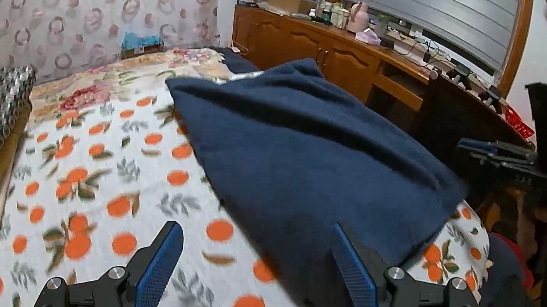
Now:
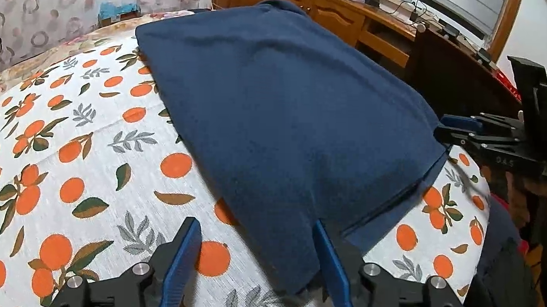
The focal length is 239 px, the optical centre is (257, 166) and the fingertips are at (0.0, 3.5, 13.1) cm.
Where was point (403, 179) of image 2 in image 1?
[408, 240]
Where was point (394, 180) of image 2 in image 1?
[401, 241]
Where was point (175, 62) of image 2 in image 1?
[209, 123]
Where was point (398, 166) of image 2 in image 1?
[405, 228]
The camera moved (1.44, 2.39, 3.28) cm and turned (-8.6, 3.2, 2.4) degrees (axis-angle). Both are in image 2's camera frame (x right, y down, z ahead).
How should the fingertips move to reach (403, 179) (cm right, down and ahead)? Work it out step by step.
Same point in image 1: (408, 240)
Lens distortion: too large to triangulate
Depth by eye ≈ 14.1 cm
Right of the camera ≈ 9.9 cm
Down from the camera ≈ 0.9 cm
From the fingertips = (right, down, depth) − fingertips = (9.9, 0.9, 14.1) − (0.0, 3.5, 13.1) = (9.9, -2.6, 1.0) cm
Between the fingers? no
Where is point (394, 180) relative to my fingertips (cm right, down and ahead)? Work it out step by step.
Same point in image 1: (401, 241)
Lens distortion: too large to triangulate
Depth by eye ≈ 13.8 cm
Right of the camera ≈ 9.0 cm
Down from the camera ≈ 0.9 cm
From the fingertips = (right, down, depth) − fingertips = (9.0, 0.9, 13.8) − (0.0, 3.5, 13.1) = (9.0, -2.6, 0.7) cm
Between the fingers? no
